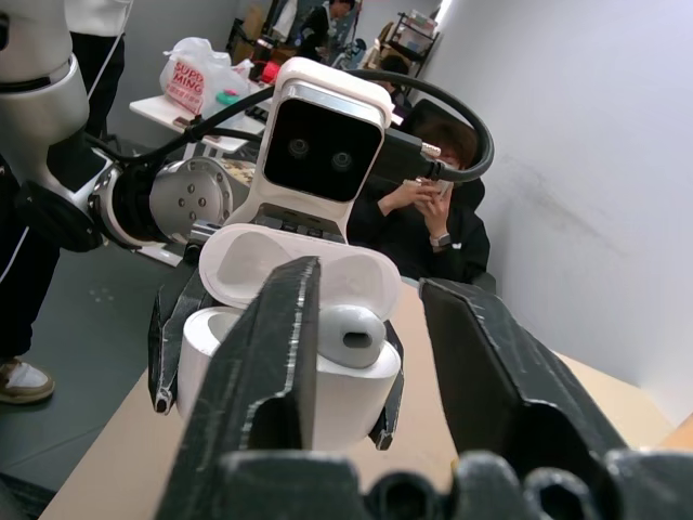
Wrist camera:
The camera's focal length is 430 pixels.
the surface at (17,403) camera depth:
97 cm
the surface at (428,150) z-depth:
18 cm
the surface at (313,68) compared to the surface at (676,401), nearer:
The surface at (313,68)
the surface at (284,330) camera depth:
7 cm
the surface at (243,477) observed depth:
5 cm
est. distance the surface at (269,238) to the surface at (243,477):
8 cm
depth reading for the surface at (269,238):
12 cm
